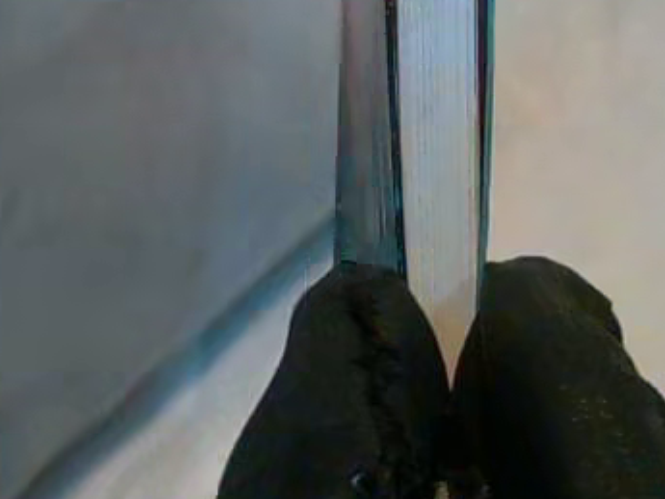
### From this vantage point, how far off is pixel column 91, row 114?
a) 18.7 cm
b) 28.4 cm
b) 28.4 cm

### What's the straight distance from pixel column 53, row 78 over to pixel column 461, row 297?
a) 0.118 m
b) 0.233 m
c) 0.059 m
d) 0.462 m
b) 0.233 m

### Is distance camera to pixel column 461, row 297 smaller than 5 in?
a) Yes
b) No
a) Yes

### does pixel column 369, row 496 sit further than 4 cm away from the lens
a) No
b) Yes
b) Yes

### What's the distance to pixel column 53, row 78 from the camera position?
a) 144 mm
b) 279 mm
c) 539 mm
b) 279 mm

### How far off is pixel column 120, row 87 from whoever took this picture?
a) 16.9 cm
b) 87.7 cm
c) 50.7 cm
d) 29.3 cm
d) 29.3 cm

